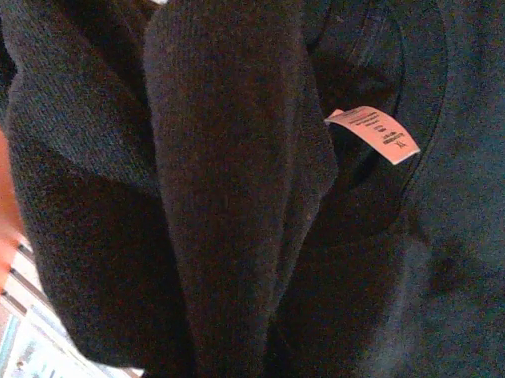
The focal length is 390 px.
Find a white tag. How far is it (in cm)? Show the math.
Position in the image: (373, 126)
Endpoints: (346, 112), (414, 154)
Size in the image = √((414 - 346)² + (154 - 112)²) = 80 px
Actual size ≈ 3.5 cm
Depth = focal length × actual size / size in the image = 390 × 3.5 / 80 = 17.1 cm
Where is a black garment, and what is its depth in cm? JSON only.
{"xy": [433, 316], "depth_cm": 21.2}
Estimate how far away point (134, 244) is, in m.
0.08
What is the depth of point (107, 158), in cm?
7.4
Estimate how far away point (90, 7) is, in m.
0.08
